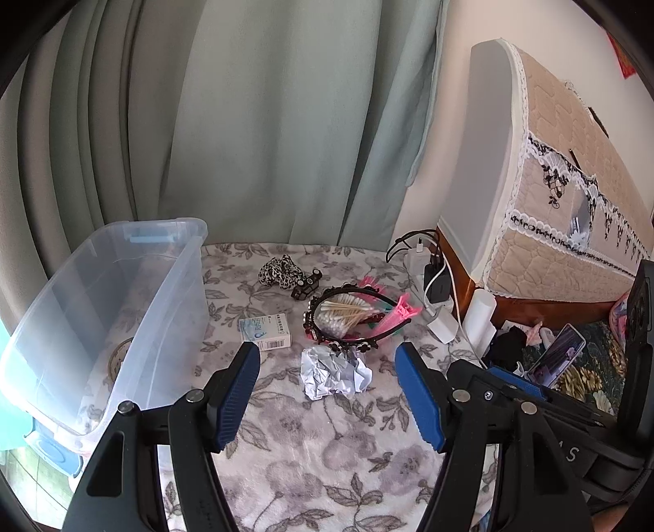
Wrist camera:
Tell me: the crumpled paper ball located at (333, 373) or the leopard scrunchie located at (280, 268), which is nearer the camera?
the crumpled paper ball
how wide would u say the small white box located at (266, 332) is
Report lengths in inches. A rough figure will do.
3 inches
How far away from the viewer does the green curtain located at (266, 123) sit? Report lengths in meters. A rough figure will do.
0.38 meters
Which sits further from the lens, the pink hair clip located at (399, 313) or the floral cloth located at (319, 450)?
the pink hair clip
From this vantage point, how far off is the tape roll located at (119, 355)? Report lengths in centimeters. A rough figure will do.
24 centimeters
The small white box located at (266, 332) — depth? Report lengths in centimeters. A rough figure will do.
35 centimeters
